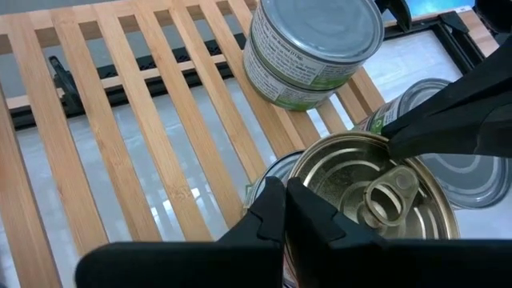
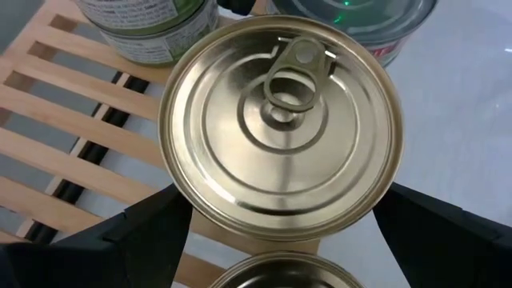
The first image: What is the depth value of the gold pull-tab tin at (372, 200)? 123mm, roughly.
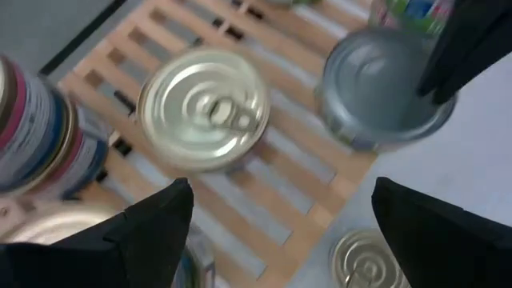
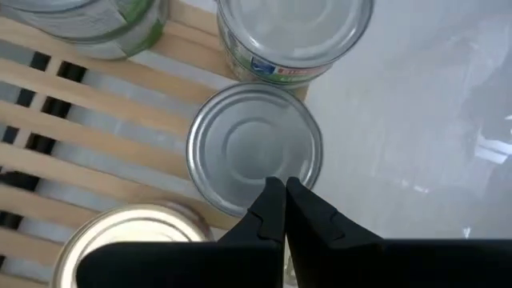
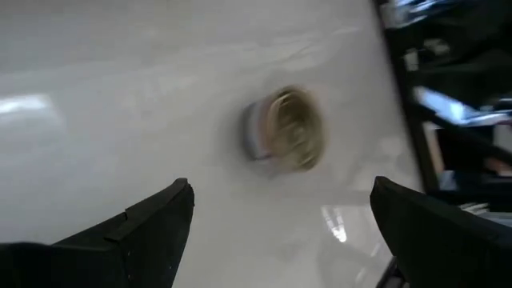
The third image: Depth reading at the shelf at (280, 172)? Maybe 193mm.
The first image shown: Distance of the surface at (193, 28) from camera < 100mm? no
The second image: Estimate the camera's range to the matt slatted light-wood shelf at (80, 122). 178mm or so.
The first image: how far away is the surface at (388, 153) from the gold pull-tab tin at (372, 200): Close to 27mm.
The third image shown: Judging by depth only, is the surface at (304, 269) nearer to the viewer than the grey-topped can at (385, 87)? no
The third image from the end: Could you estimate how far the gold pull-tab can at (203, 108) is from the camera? 169mm.
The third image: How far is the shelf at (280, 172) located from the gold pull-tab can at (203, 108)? approx 72mm
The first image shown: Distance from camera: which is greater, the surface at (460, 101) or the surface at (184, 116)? The surface at (184, 116) is deeper.
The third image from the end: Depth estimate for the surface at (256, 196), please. About 188mm.
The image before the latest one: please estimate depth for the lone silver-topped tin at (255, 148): Estimated at 132mm.
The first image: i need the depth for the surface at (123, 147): 172mm, roughly.
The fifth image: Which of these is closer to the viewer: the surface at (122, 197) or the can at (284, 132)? Should be the surface at (122, 197).
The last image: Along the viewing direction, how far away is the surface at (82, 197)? Roughly 182mm from the viewpoint.
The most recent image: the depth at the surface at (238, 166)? I'd estimate 282mm.
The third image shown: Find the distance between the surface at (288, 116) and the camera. It's 205mm away.
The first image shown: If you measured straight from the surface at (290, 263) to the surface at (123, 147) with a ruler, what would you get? The distance is about 133mm.
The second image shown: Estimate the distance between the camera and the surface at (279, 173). That's 94mm.
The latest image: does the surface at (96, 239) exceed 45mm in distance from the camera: yes
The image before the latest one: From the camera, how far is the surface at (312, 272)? I'd estimate 67mm.
